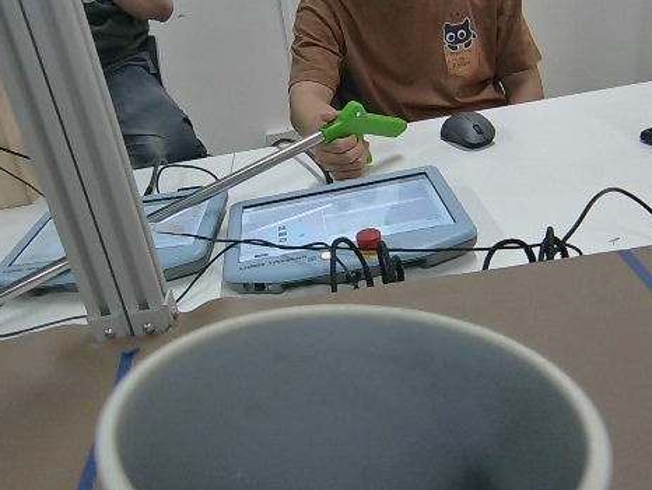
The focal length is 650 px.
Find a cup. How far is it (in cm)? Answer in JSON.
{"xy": [326, 431], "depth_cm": 15.2}
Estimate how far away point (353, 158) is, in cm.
95.3
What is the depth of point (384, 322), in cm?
14.8
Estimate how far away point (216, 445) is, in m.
0.145
